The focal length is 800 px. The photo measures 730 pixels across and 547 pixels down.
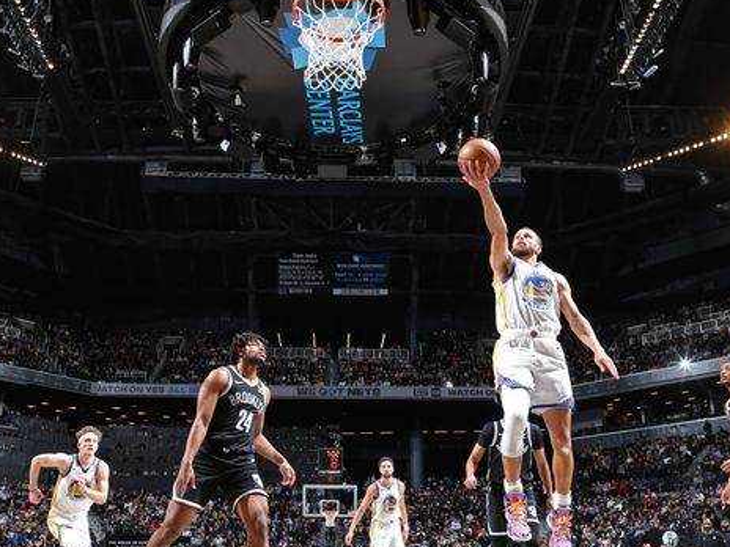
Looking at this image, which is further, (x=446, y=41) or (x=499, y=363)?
(x=446, y=41)

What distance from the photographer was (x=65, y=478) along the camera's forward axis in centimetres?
874

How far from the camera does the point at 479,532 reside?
2794 cm

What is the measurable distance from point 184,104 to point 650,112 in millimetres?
19507

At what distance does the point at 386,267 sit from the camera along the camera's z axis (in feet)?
110

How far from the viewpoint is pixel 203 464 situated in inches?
230

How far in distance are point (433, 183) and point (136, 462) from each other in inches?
709

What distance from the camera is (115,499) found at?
30.6 metres

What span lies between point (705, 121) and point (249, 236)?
667 inches

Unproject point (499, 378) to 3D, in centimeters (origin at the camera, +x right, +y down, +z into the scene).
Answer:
(97, 76, 582)

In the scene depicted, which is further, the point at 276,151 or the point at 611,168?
the point at 611,168

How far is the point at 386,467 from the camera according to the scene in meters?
11.2

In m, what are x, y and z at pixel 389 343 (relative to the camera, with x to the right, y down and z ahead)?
(1.17, 3.41, 39.07)

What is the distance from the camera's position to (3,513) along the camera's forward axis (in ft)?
88.1

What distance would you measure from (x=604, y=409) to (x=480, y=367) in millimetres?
6388

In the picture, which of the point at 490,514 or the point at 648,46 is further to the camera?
the point at 648,46

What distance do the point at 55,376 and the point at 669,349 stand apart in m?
26.0

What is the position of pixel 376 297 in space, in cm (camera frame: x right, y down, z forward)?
(54, 115, 3785)

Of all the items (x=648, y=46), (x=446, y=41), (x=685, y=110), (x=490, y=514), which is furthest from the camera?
(x=685, y=110)

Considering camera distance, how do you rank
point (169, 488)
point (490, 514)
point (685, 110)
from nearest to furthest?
point (490, 514) < point (685, 110) < point (169, 488)

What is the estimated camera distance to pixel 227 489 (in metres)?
5.82

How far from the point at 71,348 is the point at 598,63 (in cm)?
2607

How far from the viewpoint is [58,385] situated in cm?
3303
